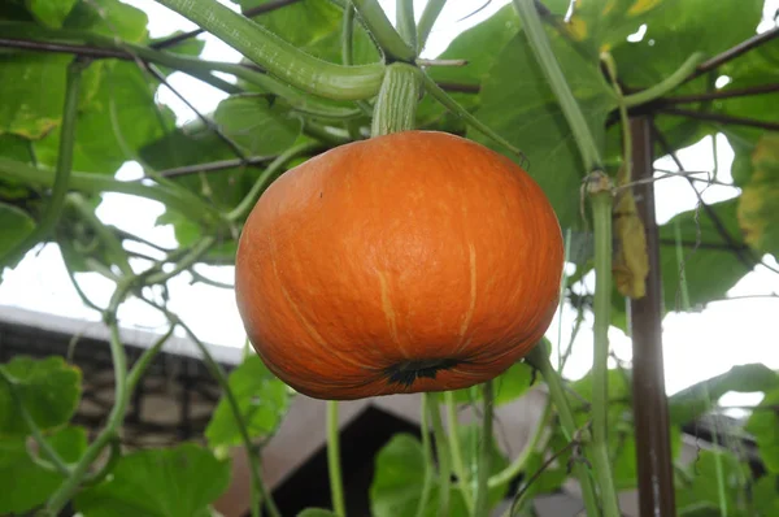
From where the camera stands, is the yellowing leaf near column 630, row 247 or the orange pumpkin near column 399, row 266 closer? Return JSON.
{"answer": "orange pumpkin"}
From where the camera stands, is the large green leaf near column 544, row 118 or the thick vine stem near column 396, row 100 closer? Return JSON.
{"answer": "thick vine stem"}
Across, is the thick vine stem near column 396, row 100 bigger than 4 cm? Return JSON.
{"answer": false}
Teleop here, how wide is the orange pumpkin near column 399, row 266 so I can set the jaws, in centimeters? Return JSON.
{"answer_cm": 18.4}
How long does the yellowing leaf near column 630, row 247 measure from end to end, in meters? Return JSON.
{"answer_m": 0.096}
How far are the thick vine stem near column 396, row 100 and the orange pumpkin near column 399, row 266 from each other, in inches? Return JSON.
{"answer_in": 4.0}
